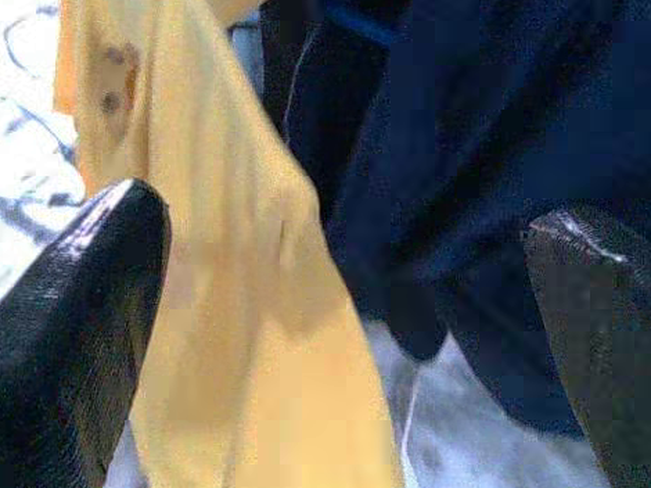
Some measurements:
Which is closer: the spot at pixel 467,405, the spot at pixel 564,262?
spot at pixel 564,262
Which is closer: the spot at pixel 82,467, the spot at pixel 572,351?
spot at pixel 82,467
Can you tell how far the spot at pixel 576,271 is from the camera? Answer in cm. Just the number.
8.8
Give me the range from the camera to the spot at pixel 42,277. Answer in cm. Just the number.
6.8
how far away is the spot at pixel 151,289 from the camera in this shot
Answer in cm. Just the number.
8.7
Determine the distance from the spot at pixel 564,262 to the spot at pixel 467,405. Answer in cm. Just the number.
87.6
